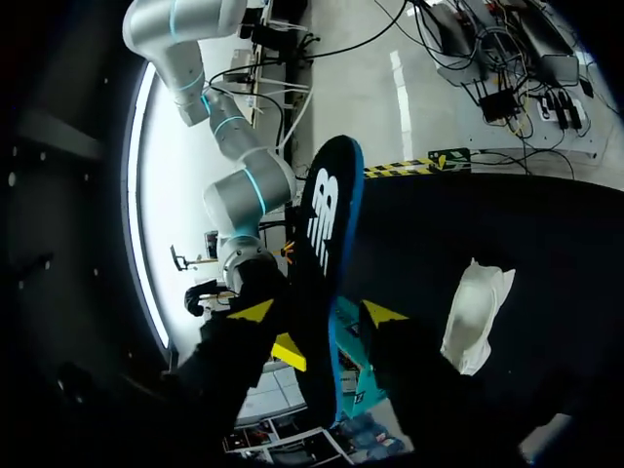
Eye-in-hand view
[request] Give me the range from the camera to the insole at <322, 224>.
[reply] It's 0.117 m away.
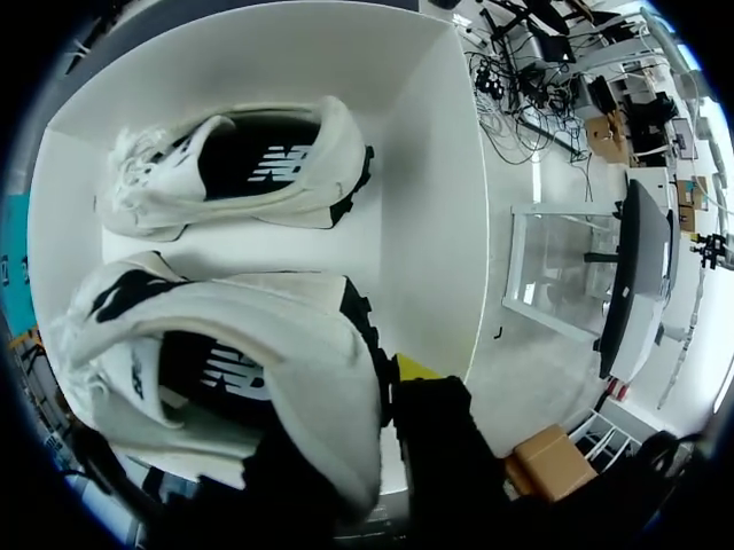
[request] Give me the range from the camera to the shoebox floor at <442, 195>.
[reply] It's 0.123 m away.
